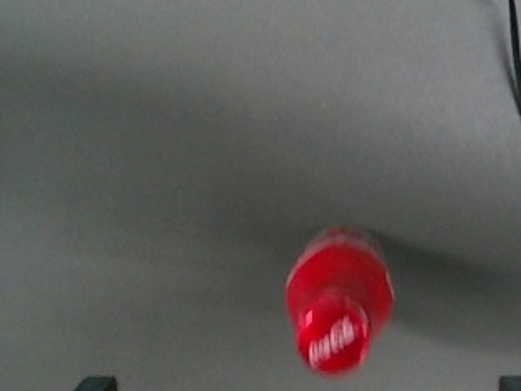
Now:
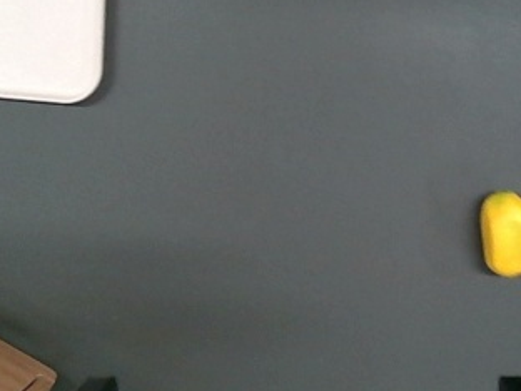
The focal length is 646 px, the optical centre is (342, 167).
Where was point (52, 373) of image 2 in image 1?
out of view
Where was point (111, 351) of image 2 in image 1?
out of view
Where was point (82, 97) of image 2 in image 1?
out of view
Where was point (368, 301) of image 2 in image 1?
out of view
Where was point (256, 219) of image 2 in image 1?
out of view
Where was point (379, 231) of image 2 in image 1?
out of view
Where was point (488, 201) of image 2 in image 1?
out of view
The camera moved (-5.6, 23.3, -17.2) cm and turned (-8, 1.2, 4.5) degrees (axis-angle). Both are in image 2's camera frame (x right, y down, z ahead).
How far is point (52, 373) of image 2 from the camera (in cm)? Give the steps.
Match in image 1: out of view, so can't triangulate
Estimated depth ≈ 64.9 cm
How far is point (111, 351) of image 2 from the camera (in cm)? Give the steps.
Match in image 1: out of view, so can't triangulate
Estimated depth ≈ 65.0 cm
